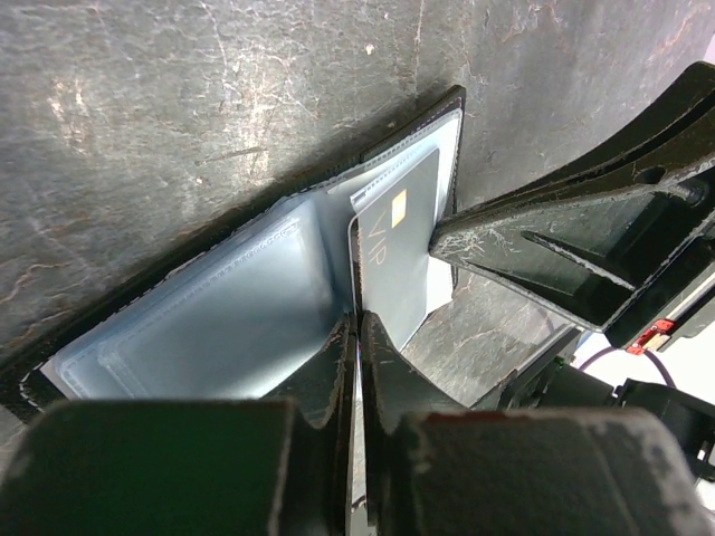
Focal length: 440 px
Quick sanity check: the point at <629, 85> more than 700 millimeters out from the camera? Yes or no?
no
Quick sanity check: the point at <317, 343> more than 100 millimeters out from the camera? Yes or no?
yes
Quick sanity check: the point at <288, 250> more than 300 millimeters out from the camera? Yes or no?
no
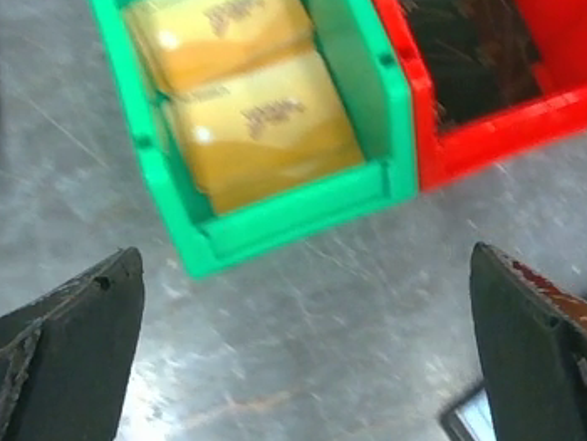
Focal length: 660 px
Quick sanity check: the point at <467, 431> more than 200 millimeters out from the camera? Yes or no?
yes
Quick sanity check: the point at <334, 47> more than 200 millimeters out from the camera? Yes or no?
yes
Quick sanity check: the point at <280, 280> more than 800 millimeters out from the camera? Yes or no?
no
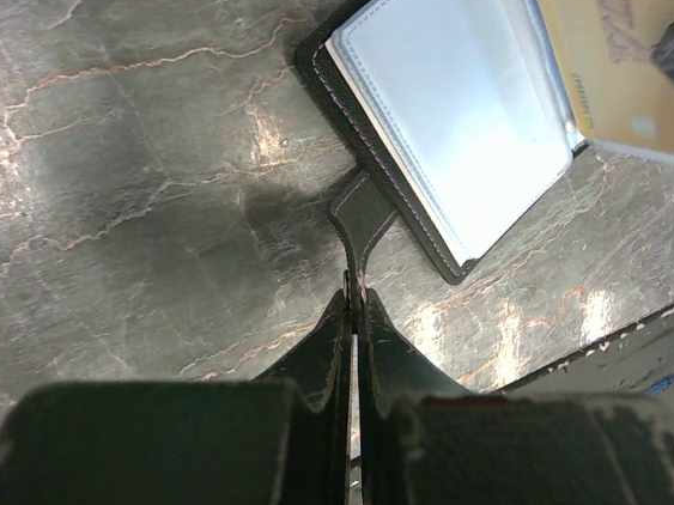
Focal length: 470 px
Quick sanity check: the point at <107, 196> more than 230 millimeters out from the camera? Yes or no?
no
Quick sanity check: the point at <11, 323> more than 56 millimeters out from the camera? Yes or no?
yes
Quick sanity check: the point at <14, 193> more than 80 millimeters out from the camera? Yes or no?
yes
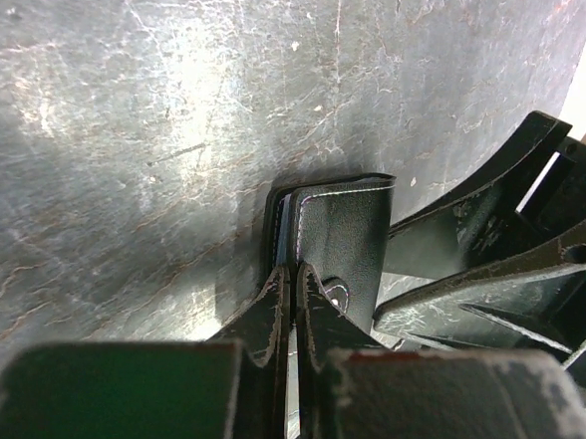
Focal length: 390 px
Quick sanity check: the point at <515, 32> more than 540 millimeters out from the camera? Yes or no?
no
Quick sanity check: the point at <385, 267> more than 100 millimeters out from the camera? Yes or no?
yes
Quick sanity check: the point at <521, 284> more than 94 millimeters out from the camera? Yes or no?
yes
